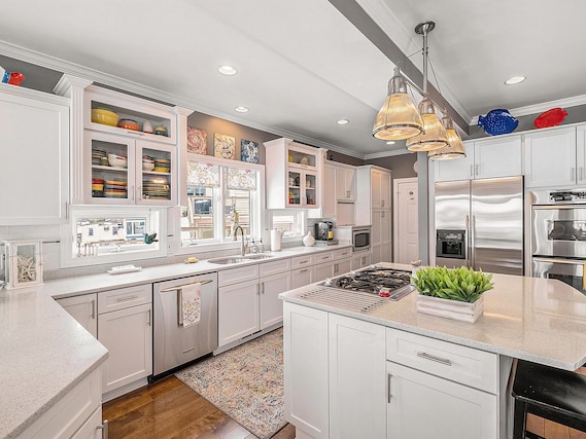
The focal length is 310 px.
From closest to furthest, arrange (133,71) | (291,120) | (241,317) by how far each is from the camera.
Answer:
(133,71)
(241,317)
(291,120)

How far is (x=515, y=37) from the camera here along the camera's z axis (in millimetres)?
2125

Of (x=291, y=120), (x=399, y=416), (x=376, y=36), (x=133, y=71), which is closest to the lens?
(x=399, y=416)

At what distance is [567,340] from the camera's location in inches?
45.5

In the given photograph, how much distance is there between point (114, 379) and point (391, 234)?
5000mm

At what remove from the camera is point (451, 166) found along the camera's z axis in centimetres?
374

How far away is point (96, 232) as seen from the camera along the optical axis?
2847 mm

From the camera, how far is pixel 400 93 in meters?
1.56

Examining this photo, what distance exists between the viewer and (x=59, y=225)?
2561 millimetres

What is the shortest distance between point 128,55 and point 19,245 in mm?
1599

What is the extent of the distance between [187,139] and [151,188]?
2.65ft

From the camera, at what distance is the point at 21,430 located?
0.80m

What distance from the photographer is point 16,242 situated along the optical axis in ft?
7.26

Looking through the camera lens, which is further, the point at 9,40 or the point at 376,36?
the point at 9,40

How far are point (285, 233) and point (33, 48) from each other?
10.8 ft

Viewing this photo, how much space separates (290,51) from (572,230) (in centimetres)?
329

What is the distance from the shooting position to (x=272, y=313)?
3.60 meters

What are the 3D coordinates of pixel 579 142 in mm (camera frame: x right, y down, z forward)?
(2959, -798, 3014)

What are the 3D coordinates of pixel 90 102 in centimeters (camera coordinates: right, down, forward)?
(-157, -91, 244)

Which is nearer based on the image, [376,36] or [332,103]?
[376,36]

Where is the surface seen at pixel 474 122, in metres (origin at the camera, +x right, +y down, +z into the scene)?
(2.36, -1.26, 3.87)

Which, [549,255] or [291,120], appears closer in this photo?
[549,255]

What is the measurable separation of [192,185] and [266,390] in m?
2.23
